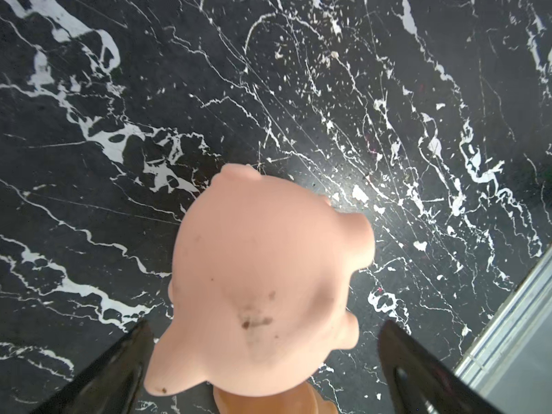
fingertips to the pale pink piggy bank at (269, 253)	right by 0.001 metres; up by 0.024 metres; forward by 0.018 metres
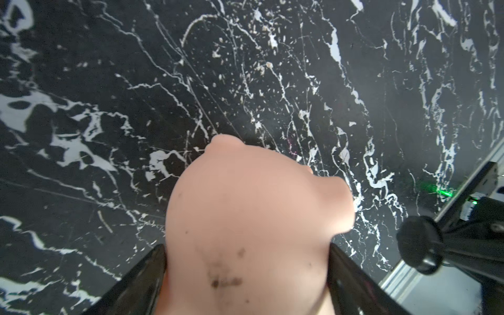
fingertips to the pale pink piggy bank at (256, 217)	right by 0.004 metres; up by 0.035 metres; back by 0.009 metres
